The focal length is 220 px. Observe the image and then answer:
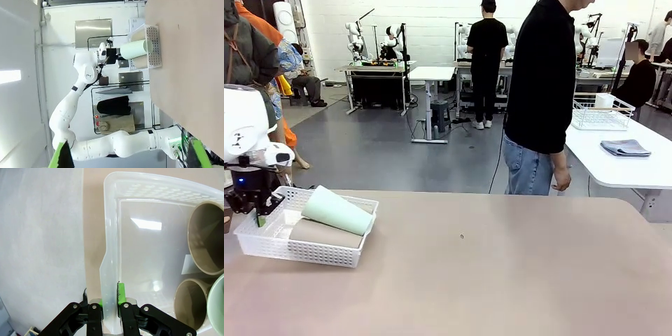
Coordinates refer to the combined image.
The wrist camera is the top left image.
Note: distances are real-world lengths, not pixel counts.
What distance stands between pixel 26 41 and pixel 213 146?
11.903 feet

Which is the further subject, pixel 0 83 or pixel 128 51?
pixel 0 83

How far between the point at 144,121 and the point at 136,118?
19.2 cm

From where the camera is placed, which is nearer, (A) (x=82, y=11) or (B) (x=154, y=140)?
(B) (x=154, y=140)

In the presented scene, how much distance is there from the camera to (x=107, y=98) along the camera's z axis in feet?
14.161

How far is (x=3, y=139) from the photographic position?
253.2 cm

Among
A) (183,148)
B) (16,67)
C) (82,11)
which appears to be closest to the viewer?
(183,148)

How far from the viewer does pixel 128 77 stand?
433.5cm

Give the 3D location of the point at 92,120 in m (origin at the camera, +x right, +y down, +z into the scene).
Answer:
(-0.404, 0.750, 4.361)

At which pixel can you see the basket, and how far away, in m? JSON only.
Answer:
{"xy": [155, 43], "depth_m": 0.996}

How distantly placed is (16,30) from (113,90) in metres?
2.175

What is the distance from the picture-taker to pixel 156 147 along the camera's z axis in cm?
112.5

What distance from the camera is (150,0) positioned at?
1063 millimetres

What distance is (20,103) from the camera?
10.545ft

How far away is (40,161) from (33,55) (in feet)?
6.380

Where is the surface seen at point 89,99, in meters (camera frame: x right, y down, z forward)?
(-0.453, 0.309, 4.308)

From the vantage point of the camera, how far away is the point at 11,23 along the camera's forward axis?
2.924m

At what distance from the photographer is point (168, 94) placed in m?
0.917
